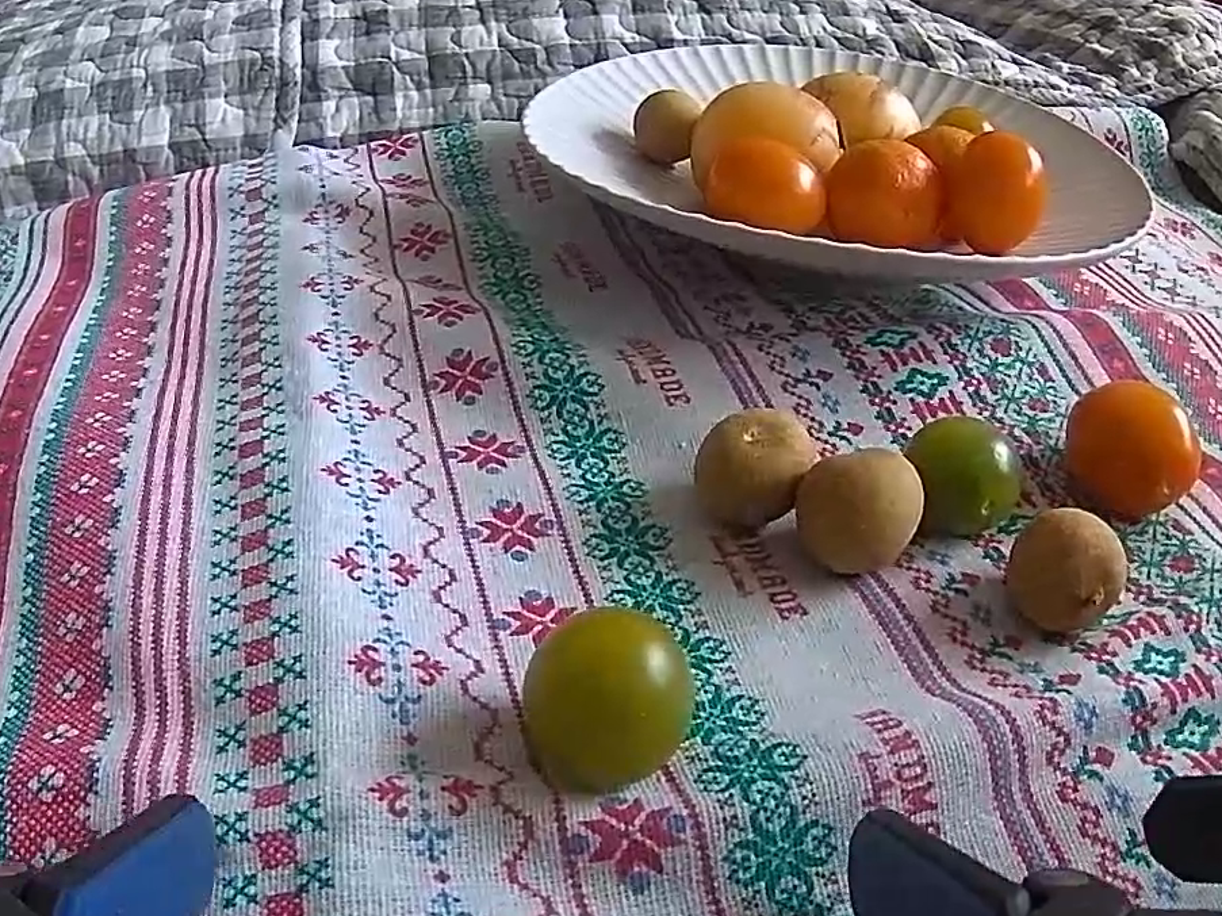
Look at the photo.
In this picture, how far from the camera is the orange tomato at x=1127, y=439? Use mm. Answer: around 204 millimetres
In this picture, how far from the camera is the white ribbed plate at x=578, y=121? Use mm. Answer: around 321 millimetres
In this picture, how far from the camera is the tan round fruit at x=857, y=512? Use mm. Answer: around 195 millimetres
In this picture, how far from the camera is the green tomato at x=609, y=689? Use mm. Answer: around 156 millimetres
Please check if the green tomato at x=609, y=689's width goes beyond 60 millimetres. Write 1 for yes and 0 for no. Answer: 0
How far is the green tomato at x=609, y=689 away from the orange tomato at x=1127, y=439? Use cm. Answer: around 14.4 centimetres
